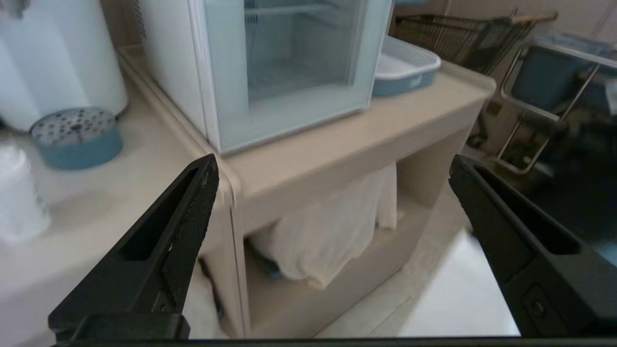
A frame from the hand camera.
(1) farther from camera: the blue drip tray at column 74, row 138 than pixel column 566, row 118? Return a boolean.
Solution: False
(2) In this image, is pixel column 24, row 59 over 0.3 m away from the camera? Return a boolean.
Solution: True
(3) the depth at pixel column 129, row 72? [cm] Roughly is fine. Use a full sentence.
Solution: Pixel column 129, row 72 appears at a camera distance of 71 cm.
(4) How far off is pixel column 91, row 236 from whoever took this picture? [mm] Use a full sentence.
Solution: Pixel column 91, row 236 appears at a camera distance of 408 mm.
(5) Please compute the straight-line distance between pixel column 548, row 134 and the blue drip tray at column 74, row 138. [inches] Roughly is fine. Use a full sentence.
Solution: The distance from pixel column 548, row 134 to the blue drip tray at column 74, row 138 is 79 in.
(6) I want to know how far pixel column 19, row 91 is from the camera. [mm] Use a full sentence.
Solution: Pixel column 19, row 91 appears at a camera distance of 496 mm.
